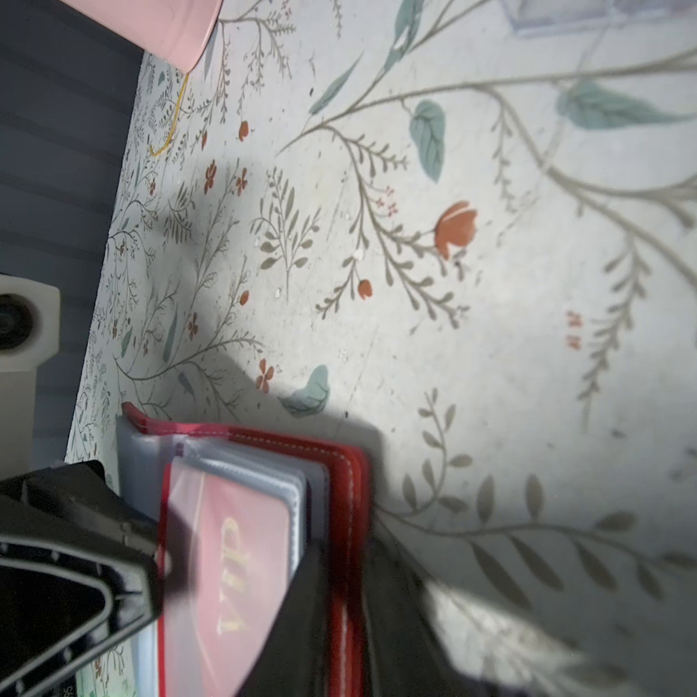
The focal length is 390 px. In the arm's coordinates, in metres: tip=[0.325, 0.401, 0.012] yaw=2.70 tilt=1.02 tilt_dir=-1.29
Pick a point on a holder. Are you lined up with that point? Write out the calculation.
Holder: pixel (349, 482)
Spot straight below the gripper: (353, 565)
Gap right in the image ≈ 0.004 m
Gap up in the image ≈ 0.019 m
Image right, in the arm's axes = (cos(yaw), sin(yaw)) = (cos(2.70), sin(2.70)) = (-0.904, 0.427)
Image up, in the arm's axes = (-sin(yaw), cos(yaw)) = (-0.427, -0.904)
Move = gap right · image right + gap up · image up = 0.004 · (-0.904, 0.427) + 0.019 · (-0.427, -0.904) = (-0.012, -0.015) m
New position = tip + move = (0.325, 0.401) + (-0.012, -0.015) = (0.313, 0.386) m
Length of the move = √((-0.012)² + (-0.015)²) = 0.019 m
Lined up (within 0.02 m)? 0.019 < 0.02, so yes
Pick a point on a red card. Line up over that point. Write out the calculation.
Red card: pixel (227, 562)
Spot straight below the gripper: (353, 565)
Gap right in the image ≈ -0.027 m
Gap up in the image ≈ -0.002 m
Image right, in the arm's axes = (cos(yaw), sin(yaw)) = (cos(2.70), sin(2.70)) = (-0.904, 0.427)
Image up, in the arm's axes = (-sin(yaw), cos(yaw)) = (-0.427, -0.904)
Move = gap right · image right + gap up · image up = -0.027 · (-0.904, 0.427) + (-0.002) · (-0.427, -0.904) = (0.025, -0.010) m
New position = tip + move = (0.325, 0.401) + (0.025, -0.010) = (0.350, 0.391) m
Length of the move = √(0.025² + (-0.010)²) = 0.027 m
Lined up before the move (within 0.02 m)? 0.027 ≥ 0.02, so no
